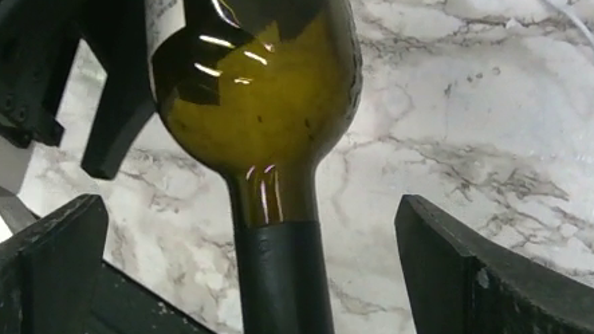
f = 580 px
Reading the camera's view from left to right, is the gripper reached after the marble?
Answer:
no
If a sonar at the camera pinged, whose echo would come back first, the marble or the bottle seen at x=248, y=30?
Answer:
the bottle
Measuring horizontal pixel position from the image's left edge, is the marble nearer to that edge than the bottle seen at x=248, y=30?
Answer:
no
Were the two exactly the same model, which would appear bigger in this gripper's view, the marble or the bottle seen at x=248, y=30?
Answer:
the bottle
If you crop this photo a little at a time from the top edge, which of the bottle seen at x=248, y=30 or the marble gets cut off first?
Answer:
the bottle
